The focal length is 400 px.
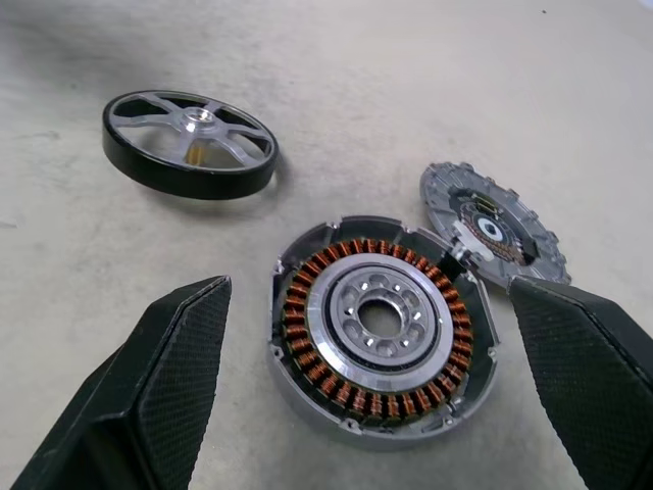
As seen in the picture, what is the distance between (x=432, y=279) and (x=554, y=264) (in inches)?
3.10

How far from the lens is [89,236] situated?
176 millimetres

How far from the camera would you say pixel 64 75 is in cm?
23.7

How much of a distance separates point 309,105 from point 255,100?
0.113 feet

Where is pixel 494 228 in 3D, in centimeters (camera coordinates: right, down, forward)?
(8.8, -0.9, 20.6)

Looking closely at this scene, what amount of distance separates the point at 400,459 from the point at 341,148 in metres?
0.17

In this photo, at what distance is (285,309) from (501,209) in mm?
141

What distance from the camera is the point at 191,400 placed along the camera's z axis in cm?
7.5

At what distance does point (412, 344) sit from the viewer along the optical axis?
0.483ft

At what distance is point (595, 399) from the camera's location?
0.07 m

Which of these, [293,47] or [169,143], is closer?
[169,143]

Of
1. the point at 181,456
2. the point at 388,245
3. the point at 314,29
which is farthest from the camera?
the point at 314,29

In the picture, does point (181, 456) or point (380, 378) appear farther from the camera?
point (380, 378)

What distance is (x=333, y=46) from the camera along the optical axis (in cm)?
30.6

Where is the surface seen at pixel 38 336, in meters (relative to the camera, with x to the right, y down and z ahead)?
(-0.105, 0.033, 0.148)

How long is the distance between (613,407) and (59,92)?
0.28m

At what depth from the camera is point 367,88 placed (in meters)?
0.28

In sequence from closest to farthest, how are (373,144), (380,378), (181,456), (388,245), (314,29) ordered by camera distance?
(181,456) → (380,378) → (388,245) → (373,144) → (314,29)

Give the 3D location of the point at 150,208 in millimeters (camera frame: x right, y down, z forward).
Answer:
(-81, -18, 191)

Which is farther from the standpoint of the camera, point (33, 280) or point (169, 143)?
point (169, 143)

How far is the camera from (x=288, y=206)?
0.21 metres

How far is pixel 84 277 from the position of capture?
0.541 ft

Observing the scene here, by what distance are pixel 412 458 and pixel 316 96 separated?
0.711ft
